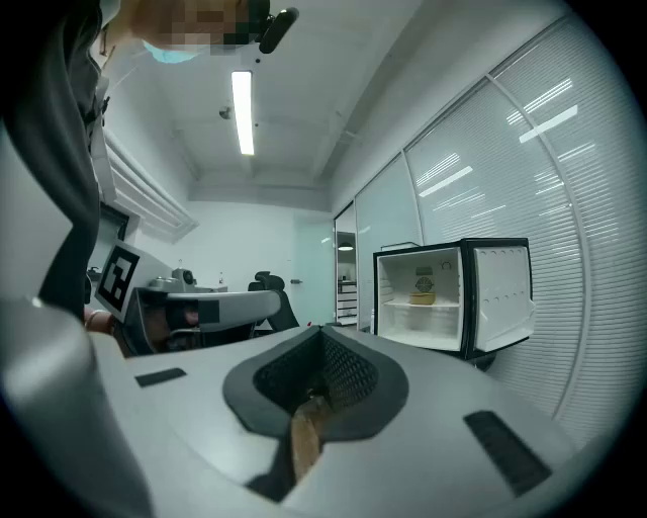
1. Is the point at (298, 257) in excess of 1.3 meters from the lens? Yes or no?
Yes.
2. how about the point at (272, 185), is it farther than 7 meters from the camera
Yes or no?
No.
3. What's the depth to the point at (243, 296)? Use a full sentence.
The photo places the point at (243, 296) at a depth of 0.11 meters.
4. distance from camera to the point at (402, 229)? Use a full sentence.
From the viewpoint of this photo, the point at (402, 229) is 1.40 meters away.
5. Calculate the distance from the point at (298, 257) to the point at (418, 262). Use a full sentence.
The point at (298, 257) and the point at (418, 262) sit about 2.23 meters from each other.
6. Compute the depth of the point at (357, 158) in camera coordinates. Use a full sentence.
In camera coordinates, the point at (357, 158) has a depth of 2.12 meters.
